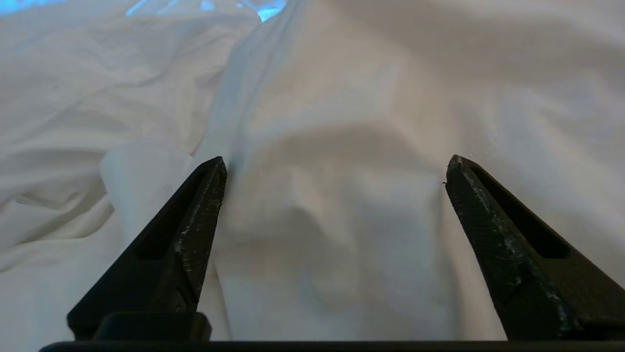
[INFO] relative depth point (172, 17) wrt point (18, 91): 4.9 in
[INFO] relative depth point (138, 66) wrt point (83, 102): 2.0 in
[INFO] relative depth point (155, 24) wrt point (73, 55): 2.7 in
[INFO] depth at point (65, 124): 9.8 in
[INFO] point (18, 91) ↔ point (172, 17) distance: 7.3 in
[INFO] 3D distance between point (138, 66) and point (83, 102): 2.8 in
